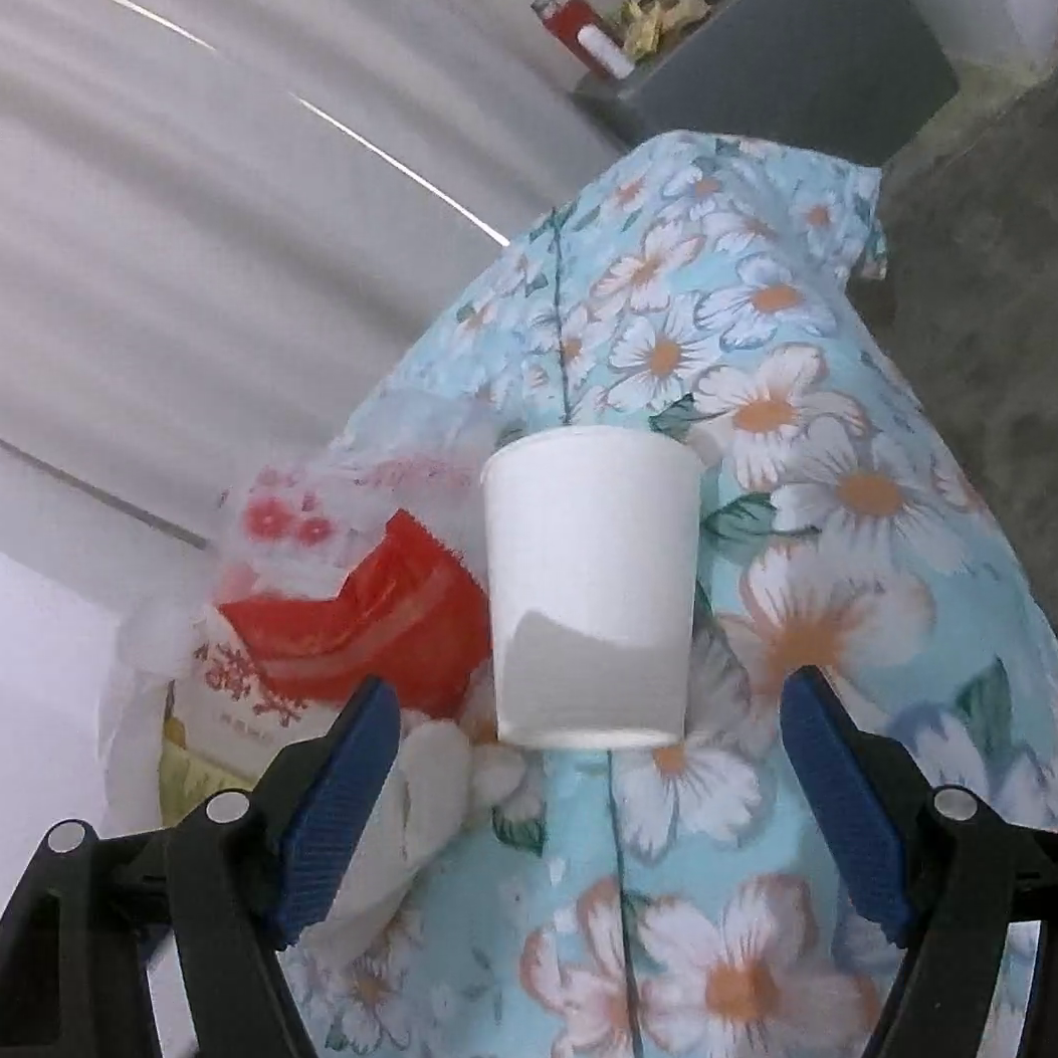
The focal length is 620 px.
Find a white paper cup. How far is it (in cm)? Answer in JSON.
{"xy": [591, 594], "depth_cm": 16.6}
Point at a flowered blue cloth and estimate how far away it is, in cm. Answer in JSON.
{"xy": [751, 967], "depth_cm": 12.9}
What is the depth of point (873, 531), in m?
0.166
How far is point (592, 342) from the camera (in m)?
0.316
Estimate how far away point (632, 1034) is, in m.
0.138
